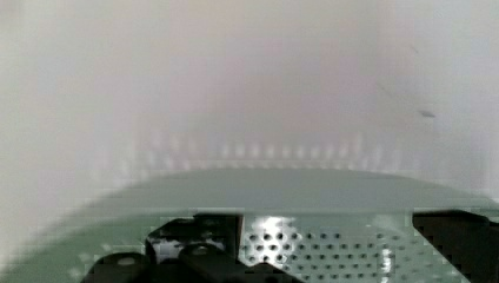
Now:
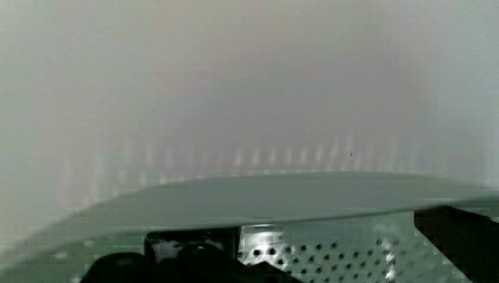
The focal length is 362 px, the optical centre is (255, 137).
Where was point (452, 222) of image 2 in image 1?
on the gripper
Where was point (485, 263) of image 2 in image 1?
on the gripper
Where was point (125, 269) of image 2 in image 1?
on the gripper
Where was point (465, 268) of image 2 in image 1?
on the gripper
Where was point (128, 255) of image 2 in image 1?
on the gripper
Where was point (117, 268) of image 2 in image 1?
on the gripper
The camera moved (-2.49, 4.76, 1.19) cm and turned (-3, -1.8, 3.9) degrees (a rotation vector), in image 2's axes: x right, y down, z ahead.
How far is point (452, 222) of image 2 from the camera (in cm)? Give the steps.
Match in image 1: it moves with the camera, so can't triangulate
Depth ≈ 14.3 cm
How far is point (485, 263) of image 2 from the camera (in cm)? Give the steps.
Match in image 1: it moves with the camera, so can't triangulate
Depth ≈ 12.2 cm
